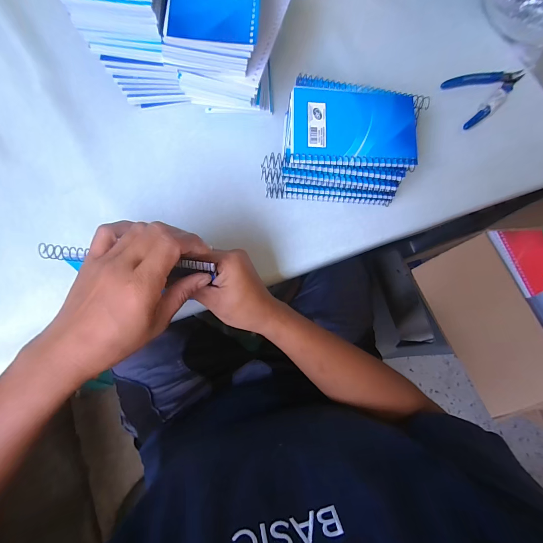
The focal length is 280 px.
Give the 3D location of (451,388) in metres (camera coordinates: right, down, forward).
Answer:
(0.689, 0.445, 1.066)

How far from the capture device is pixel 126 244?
0.210 m

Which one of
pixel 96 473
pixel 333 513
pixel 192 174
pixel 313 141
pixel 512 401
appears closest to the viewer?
pixel 333 513

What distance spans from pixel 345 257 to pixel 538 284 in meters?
0.403

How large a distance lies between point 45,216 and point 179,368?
0.276 meters

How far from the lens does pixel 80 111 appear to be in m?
0.339

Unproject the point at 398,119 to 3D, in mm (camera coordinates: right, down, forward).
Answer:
(133, -160, 294)

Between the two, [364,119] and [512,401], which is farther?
[512,401]

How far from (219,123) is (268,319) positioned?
247 mm

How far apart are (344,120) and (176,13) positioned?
0.183 meters

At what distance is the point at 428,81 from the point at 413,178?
5.45 inches

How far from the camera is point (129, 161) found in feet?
1.097

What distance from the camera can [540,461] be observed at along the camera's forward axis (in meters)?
1.029

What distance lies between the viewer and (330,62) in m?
0.371

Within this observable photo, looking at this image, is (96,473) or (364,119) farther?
(96,473)

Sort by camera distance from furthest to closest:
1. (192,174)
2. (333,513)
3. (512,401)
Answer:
(512,401) > (192,174) > (333,513)

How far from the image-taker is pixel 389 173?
0.295 metres

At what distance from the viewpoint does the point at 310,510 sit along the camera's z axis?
7.80 inches

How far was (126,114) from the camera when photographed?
0.343 metres

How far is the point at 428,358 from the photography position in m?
1.105

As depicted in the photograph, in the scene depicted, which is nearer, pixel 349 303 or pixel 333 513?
pixel 333 513

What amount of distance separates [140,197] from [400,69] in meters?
0.380

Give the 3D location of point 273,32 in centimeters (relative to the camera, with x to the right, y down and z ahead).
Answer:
(0.2, -24.8, 29.0)
